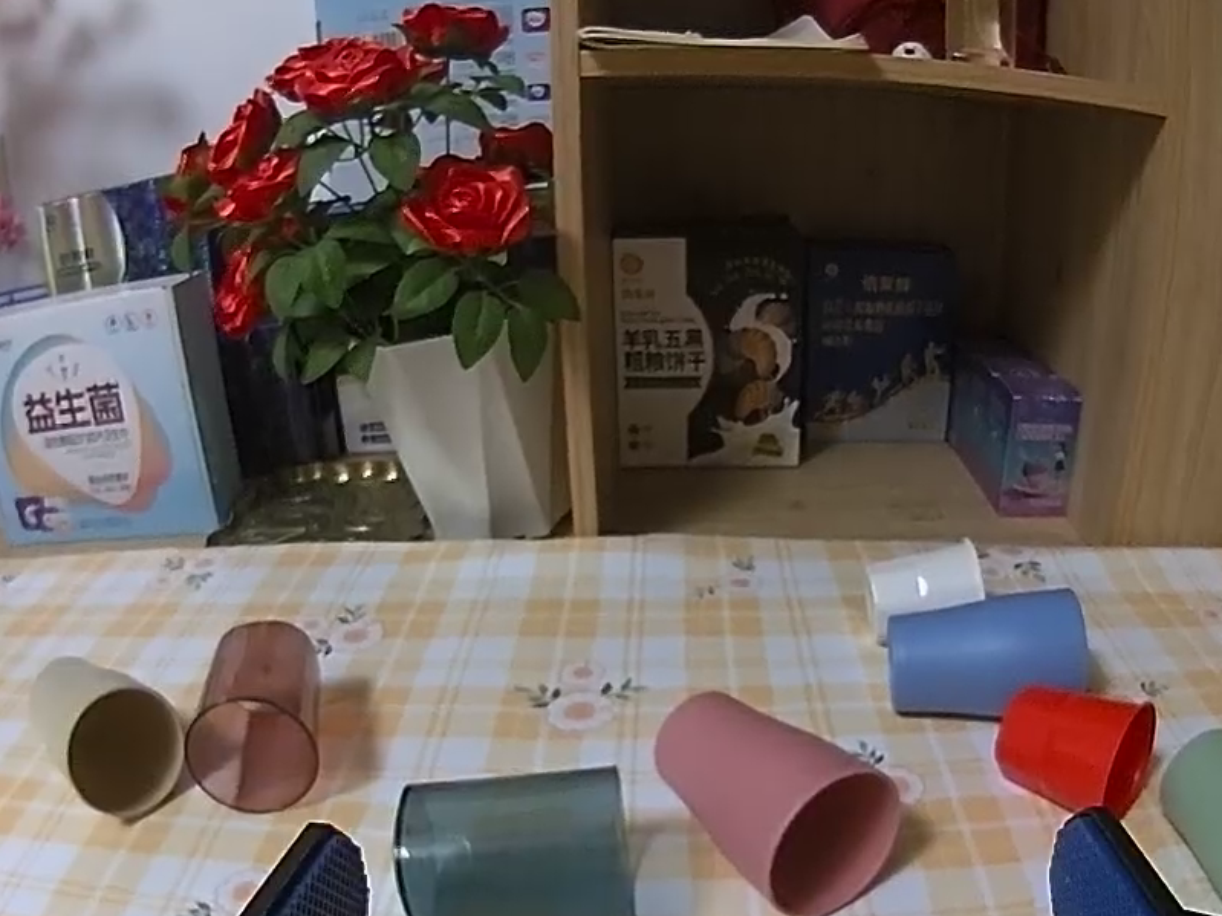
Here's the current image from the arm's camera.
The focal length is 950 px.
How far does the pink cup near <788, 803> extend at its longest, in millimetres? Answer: 118 mm
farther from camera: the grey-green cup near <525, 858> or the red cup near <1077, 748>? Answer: the red cup
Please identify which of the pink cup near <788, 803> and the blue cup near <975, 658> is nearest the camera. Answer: the pink cup
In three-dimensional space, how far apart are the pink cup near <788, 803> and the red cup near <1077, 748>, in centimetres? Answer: 15 cm
